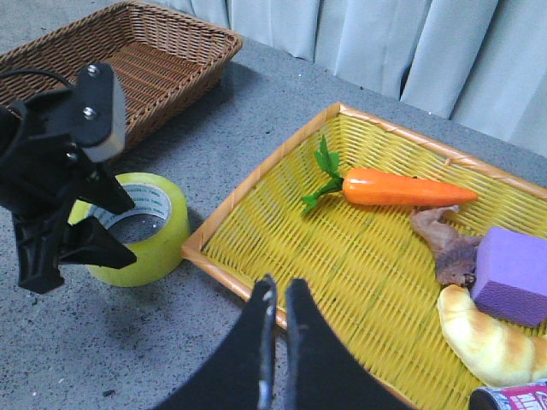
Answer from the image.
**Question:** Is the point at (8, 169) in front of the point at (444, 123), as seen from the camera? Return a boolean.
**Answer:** True

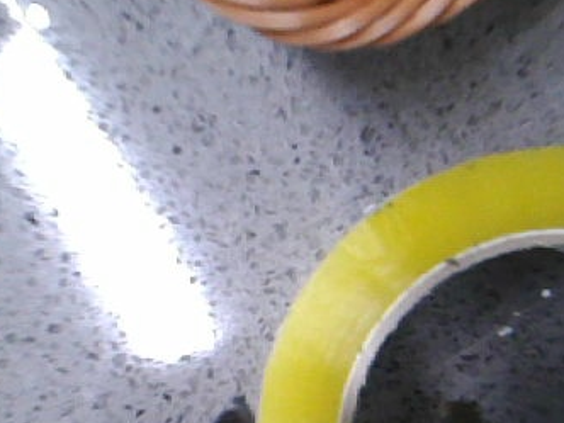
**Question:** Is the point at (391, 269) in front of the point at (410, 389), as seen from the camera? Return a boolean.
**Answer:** True

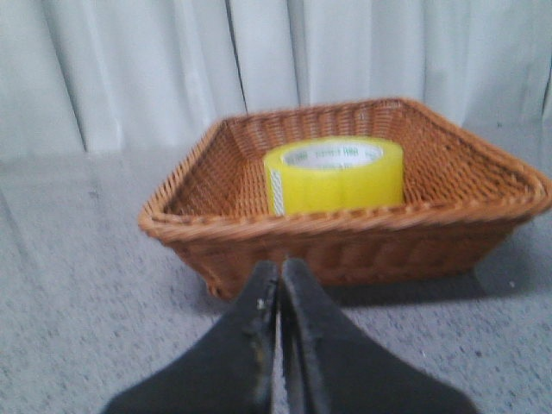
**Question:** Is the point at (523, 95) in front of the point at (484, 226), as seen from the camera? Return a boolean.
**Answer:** False

